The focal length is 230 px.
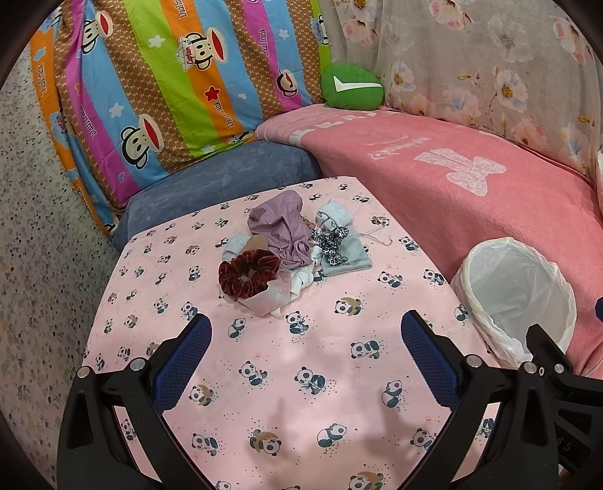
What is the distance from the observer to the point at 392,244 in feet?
1.225

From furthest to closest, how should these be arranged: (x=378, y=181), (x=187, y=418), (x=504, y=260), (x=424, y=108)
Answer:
1. (x=424, y=108)
2. (x=378, y=181)
3. (x=504, y=260)
4. (x=187, y=418)

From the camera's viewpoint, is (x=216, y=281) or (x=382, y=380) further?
(x=216, y=281)

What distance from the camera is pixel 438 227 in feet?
1.515

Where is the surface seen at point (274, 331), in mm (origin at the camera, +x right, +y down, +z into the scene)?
(-42, 109, 287)

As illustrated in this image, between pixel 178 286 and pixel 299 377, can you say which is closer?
pixel 299 377

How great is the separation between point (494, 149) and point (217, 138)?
1120 millimetres

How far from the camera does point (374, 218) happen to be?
16.94 inches

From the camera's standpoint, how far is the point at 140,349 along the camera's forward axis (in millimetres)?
274

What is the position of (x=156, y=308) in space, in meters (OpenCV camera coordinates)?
(-0.264, 0.107, 0.334)

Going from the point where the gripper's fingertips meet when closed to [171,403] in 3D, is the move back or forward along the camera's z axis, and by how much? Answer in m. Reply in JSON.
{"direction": "back", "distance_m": 0.068}

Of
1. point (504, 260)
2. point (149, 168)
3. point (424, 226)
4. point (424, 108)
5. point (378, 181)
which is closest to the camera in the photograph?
point (504, 260)

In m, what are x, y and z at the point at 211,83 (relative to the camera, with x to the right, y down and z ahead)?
(-0.397, -0.682, 0.729)

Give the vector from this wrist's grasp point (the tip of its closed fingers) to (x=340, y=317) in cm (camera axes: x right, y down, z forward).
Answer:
(4.3, 5.6, 15.9)

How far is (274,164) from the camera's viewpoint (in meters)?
0.769

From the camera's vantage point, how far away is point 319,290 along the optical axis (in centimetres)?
32.6

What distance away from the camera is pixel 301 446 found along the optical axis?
0.174 metres

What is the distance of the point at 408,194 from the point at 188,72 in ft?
3.023

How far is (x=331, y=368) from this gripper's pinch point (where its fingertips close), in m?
0.154

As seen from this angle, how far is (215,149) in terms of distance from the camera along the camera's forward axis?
0.942m

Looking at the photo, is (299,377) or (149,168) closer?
(299,377)

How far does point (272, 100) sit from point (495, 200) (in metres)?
1.019

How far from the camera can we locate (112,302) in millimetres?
356

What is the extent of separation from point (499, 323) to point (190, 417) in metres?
0.614

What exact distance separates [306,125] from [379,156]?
46.7 centimetres

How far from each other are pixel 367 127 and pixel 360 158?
289mm

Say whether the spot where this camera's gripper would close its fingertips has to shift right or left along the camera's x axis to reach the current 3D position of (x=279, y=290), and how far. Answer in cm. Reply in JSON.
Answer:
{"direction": "left", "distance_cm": 3.6}
